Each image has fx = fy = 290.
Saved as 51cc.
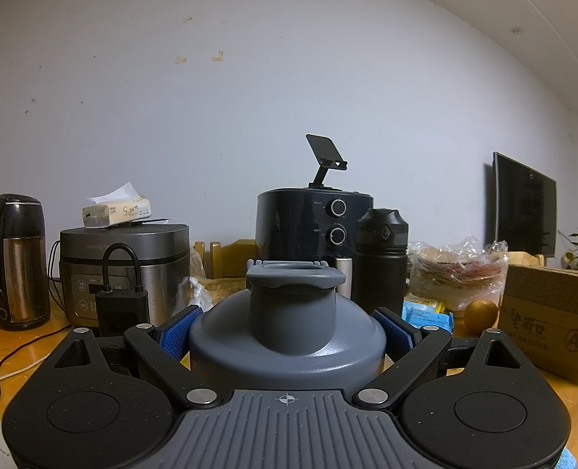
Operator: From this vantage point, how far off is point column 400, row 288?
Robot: 35.3 cm.
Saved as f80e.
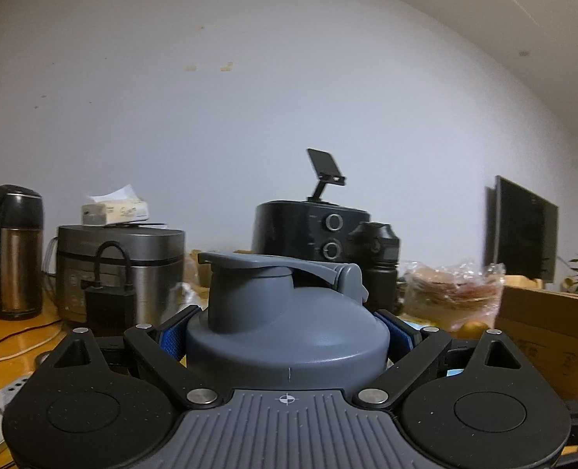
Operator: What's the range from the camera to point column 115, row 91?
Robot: 84.7 cm.
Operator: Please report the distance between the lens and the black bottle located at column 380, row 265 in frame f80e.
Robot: 34.0 cm.
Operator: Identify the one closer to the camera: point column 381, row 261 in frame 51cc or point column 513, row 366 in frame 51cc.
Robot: Point column 513, row 366 in frame 51cc.
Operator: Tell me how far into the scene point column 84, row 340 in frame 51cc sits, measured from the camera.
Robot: 7.7 cm.
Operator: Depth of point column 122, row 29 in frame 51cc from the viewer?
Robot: 79.6 cm.
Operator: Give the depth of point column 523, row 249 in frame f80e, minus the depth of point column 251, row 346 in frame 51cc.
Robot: 117.4 cm.
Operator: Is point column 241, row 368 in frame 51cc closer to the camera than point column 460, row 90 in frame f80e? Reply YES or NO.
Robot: YES.
